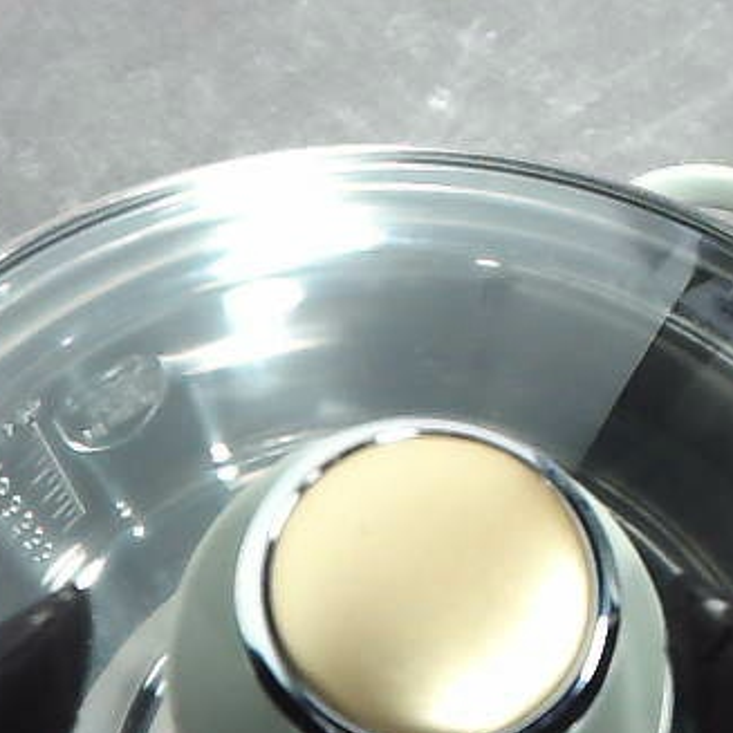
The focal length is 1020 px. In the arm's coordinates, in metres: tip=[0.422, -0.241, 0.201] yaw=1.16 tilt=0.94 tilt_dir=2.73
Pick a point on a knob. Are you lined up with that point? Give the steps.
Knob: pixel (429, 651)
Where the gripper would land if lowered vertically: (376, 612)
Gap right in the picture ≈ 0.006 m
Gap up in the picture ≈ -0.008 m
Picture right, in the arm's axes = (cos(yaw), sin(yaw)) = (cos(1.16), sin(1.16)) = (0.399, 0.917)
Picture up, in the arm's axes = (-sin(yaw), cos(yaw)) = (-0.917, 0.399)
Move = gap right · picture right + gap up · picture up = 0.006 · (0.399, 0.917) + (-0.008) · (-0.917, 0.399) = (0.010, 0.002) m
New position = tip + move = (0.422, -0.241) + (0.010, 0.002) = (0.432, -0.239) m
Length of the move = √(0.010² + 0.002²) = 0.010 m
Lined up (within 0.02 m)? 0.010 < 0.02, so yes
